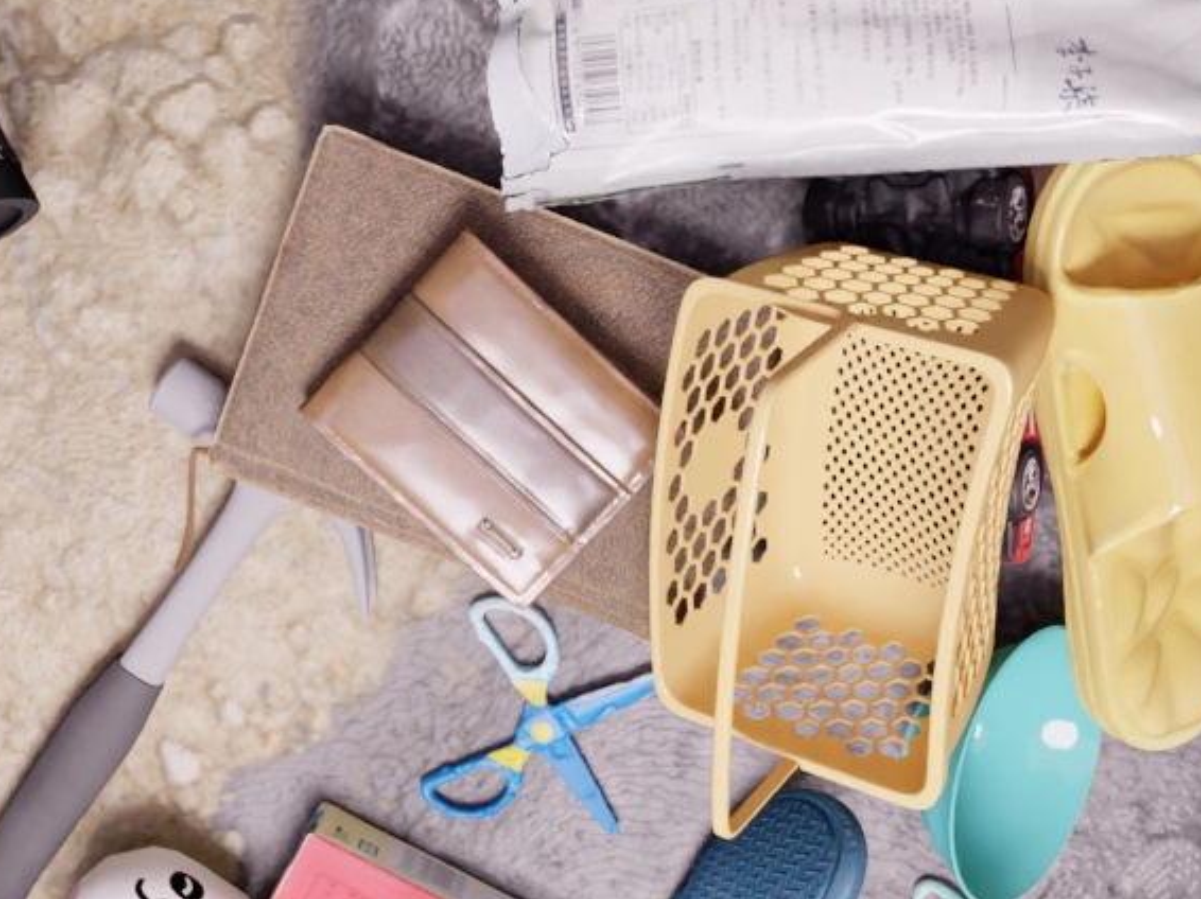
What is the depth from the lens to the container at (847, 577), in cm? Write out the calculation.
Opposite edges: (840, 244), (732, 836)
True span across the view ~ 21.8 cm
Apparent span = sqrt((840 - 732)**2 + (836 - 244)**2) = 602 px
Focal length ~ 1950 px
Depth = focal length * true span / apparent span = 1950 * 21.8 / 602 = 70.6 cm
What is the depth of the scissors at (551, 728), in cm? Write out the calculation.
Opposite edges: (535, 605), (474, 819)
True span across the view ~ 9.9 cm
Apparent span = sqrt((535 - 474)**2 + (819 - 605)**2) = 223 px
Depth = focal length * true span / apparent span = 1950 * 9.9 / 223 = 86.6 cm
